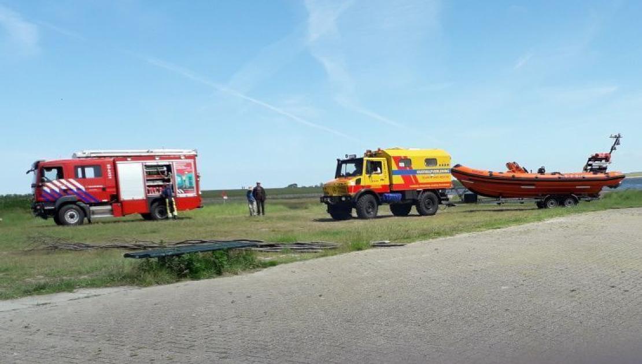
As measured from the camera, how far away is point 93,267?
11.5 m

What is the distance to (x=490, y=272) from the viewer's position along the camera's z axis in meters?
9.46

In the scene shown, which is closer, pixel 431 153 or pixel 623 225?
pixel 623 225

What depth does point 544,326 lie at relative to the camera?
20.5ft

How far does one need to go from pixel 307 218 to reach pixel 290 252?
48.9 ft

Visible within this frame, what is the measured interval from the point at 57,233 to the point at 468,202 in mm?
19469

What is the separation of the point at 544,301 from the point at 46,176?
2412 cm

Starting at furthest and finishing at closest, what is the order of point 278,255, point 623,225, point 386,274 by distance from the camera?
point 623,225 → point 278,255 → point 386,274

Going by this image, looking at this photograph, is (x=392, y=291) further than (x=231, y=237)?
No

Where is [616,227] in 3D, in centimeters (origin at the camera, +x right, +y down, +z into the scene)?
(746, 116, 1548)

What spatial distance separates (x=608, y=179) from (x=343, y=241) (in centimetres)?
2042

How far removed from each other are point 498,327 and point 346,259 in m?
5.45

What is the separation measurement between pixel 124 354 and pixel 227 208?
2973 cm

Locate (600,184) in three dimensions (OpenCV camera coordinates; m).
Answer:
(13.48, 0.13, 29.61)

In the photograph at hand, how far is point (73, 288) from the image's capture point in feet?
31.0

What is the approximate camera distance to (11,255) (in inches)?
586

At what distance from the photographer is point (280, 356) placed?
5492 mm

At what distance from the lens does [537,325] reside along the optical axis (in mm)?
6309

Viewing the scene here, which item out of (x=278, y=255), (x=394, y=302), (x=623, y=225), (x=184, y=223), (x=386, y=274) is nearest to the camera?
(x=394, y=302)

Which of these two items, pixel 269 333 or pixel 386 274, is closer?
pixel 269 333

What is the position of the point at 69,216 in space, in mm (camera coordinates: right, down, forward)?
(-10793, 1478, 26375)

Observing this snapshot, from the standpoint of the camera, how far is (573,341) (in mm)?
5723

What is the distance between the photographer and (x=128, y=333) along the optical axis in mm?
6523
